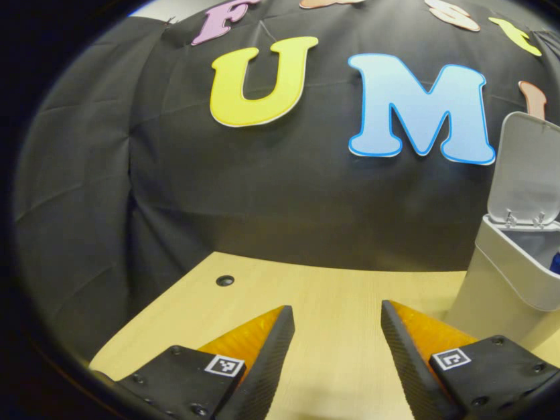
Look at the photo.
The distance from the wooden table at (x=317, y=287) to the bin at (x=505, y=281) is 538 millimeters.
The distance between the lens and the bin at (x=505, y=281) is 128 millimeters.
Along the camera's viewing axis, the wooden table at (x=317, y=287) is 615 millimeters out.
